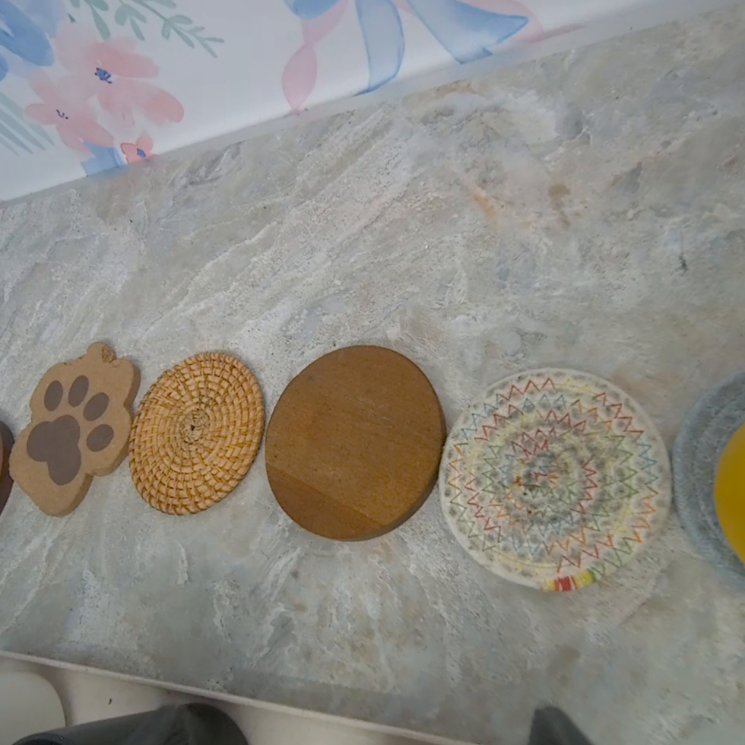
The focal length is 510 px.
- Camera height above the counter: 26.8 centimeters
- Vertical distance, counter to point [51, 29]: 9.5 centimeters
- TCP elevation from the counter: 17.0 centimeters
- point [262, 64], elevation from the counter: 2.5 centimeters
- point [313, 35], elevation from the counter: 3.1 centimeters
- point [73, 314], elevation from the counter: 0.0 centimeters
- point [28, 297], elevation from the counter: 0.0 centimeters
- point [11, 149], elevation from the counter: 2.9 centimeters
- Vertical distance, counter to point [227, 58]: 3.7 centimeters
